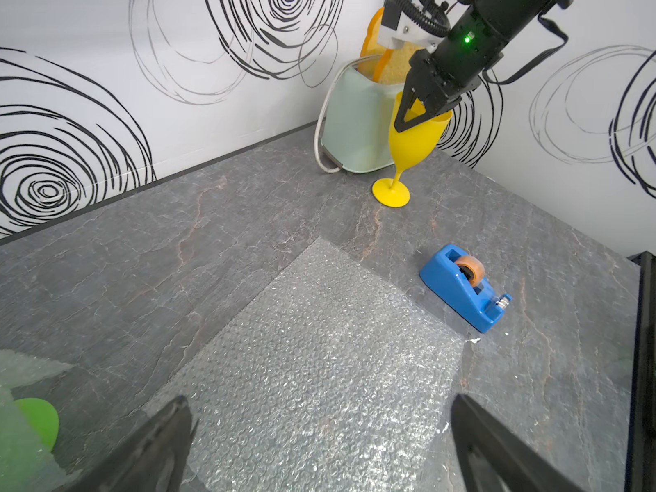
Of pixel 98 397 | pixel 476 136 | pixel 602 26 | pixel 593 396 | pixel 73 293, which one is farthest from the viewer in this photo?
pixel 476 136

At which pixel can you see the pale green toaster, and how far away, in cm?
[351,123], 50.0 cm

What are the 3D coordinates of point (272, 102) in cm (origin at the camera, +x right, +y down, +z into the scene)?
(-12.0, -28.7, 58.4)

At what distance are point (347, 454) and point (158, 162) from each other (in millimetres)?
495

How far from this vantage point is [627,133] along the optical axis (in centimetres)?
52.2

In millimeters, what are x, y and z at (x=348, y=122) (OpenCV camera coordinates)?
(36, -210, 503)

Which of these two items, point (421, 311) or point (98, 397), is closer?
point (98, 397)

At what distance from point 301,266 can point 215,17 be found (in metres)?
0.39

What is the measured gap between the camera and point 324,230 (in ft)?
1.51

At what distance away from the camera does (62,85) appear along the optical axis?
32.8 cm

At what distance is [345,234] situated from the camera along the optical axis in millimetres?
464

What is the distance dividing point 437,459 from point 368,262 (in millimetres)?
242

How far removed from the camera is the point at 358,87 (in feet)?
1.51

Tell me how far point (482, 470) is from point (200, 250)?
0.39 metres

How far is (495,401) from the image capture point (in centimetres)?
33.9

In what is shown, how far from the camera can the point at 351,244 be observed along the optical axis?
45.3cm

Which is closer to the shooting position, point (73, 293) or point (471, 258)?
point (73, 293)

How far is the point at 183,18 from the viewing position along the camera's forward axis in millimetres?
396
